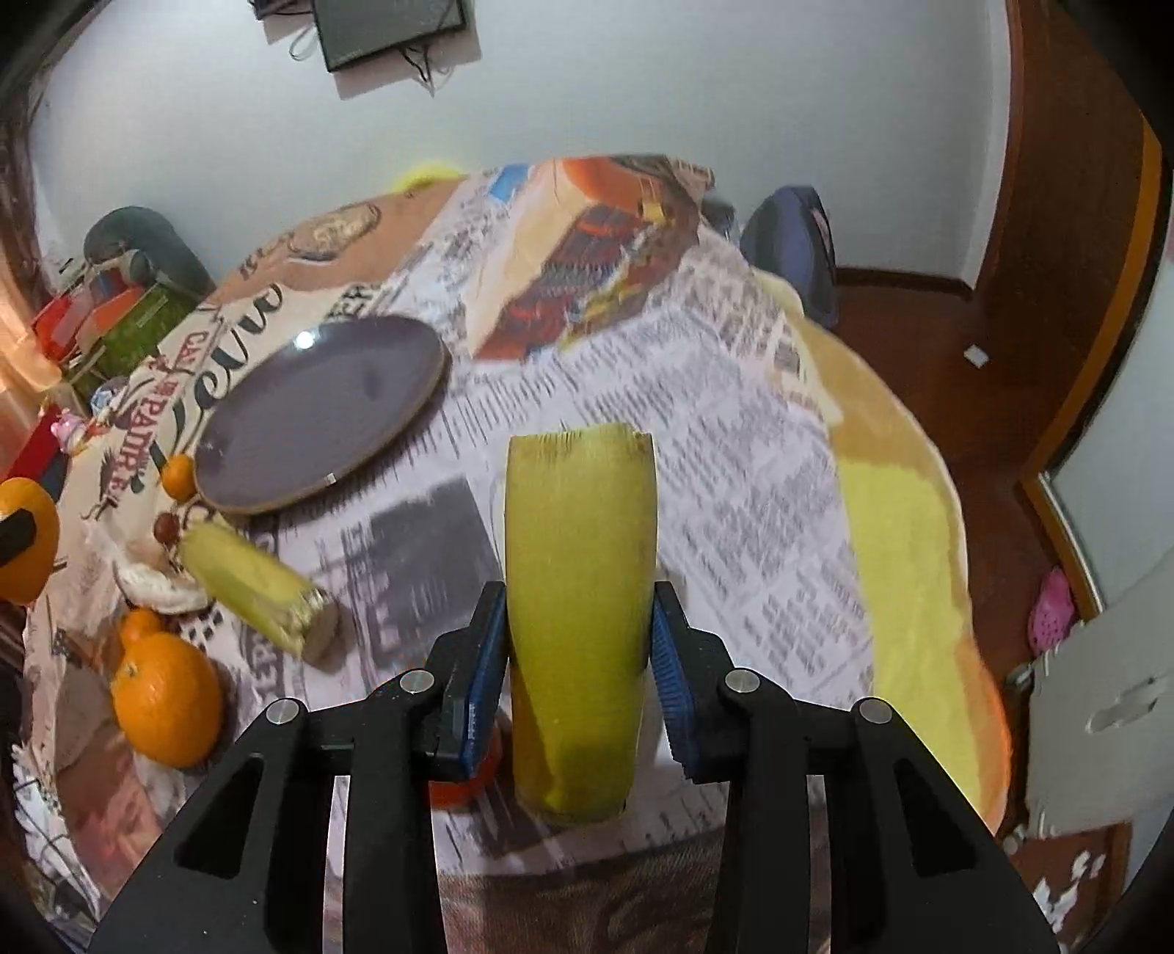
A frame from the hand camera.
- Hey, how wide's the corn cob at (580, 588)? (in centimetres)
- About 3.3 centimetres.
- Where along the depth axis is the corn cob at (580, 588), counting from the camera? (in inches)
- About 3.7 inches.
